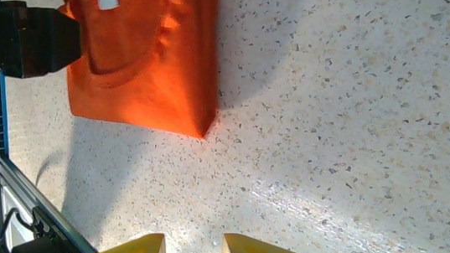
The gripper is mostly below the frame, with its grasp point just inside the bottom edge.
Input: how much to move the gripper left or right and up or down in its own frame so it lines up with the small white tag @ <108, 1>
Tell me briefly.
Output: Move 7.4 cm left and 4.5 cm up.
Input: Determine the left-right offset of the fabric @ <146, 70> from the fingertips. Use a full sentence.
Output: The lateral move that lines the hand up with the fabric @ <146, 70> is 3.7 cm left.
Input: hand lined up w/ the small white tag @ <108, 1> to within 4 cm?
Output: No
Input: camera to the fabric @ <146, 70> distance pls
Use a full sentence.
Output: Relative to the camera, the fabric @ <146, 70> sits at a depth of 26.3 cm.
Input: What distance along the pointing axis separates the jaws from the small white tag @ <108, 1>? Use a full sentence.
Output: In the pointing direction, the distance still to close between the jaws and the small white tag @ <108, 1> is 24.3 cm.
